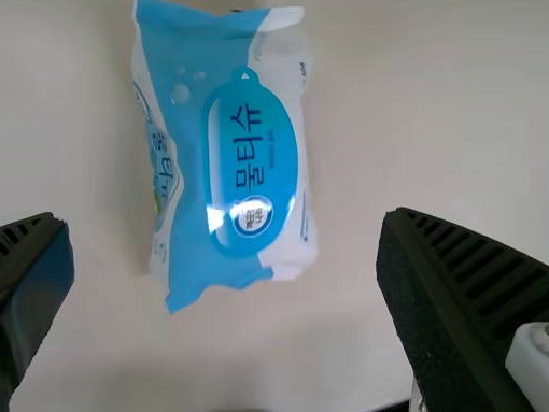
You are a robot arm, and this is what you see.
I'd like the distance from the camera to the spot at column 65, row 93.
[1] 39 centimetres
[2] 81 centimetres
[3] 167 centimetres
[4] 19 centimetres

4

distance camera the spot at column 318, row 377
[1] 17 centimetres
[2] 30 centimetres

2

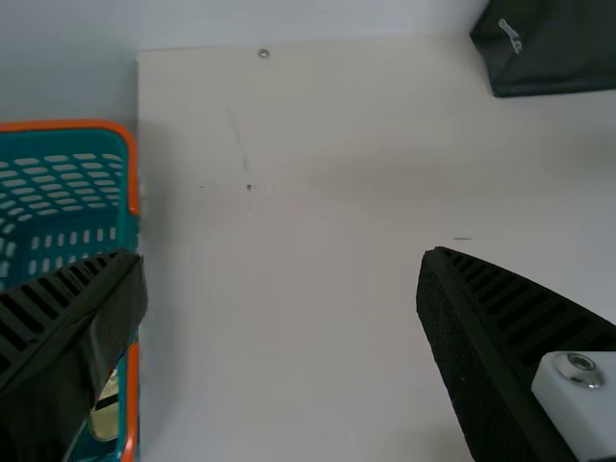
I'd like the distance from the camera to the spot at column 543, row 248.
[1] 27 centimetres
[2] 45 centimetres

2

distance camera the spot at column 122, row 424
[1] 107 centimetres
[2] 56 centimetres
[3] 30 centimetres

3

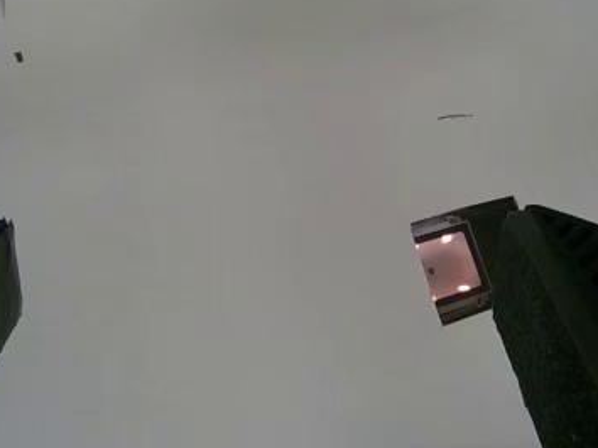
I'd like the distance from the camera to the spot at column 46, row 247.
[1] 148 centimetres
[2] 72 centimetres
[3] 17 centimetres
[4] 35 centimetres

4

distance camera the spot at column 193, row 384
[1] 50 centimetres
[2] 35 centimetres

2

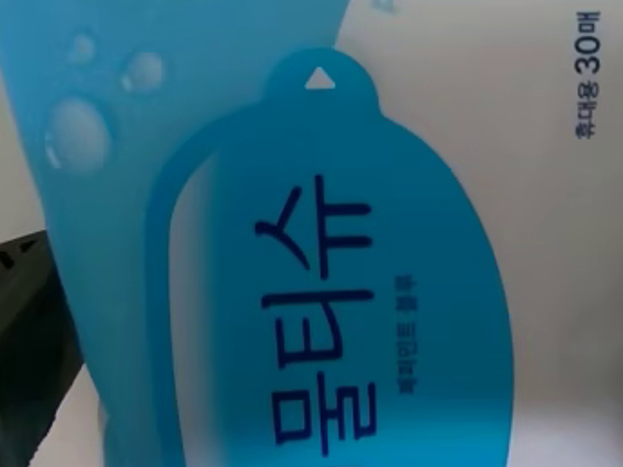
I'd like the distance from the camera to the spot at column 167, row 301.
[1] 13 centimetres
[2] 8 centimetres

2

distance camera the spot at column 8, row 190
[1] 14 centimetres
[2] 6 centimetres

1

